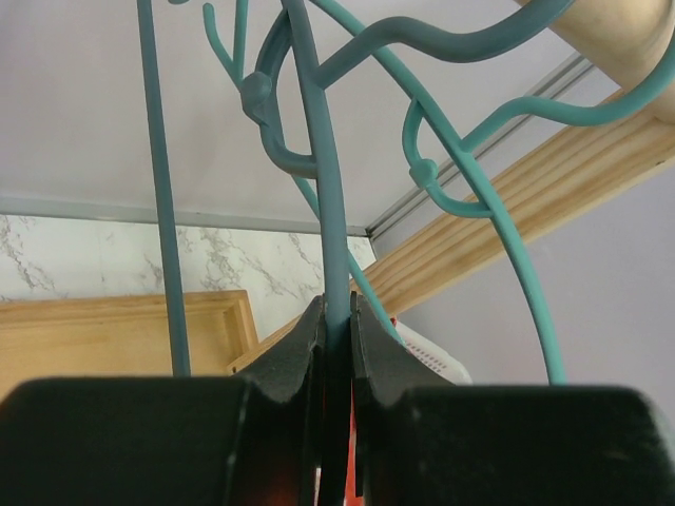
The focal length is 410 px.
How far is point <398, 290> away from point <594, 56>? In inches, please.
about 8.7 inches

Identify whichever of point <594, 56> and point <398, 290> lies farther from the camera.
point <398, 290>

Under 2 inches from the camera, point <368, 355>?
no

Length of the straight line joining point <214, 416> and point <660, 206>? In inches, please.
about 26.9 inches

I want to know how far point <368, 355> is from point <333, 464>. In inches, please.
about 1.3 inches

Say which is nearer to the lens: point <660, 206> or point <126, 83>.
point <126, 83>

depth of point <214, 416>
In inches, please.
about 1.4 inches

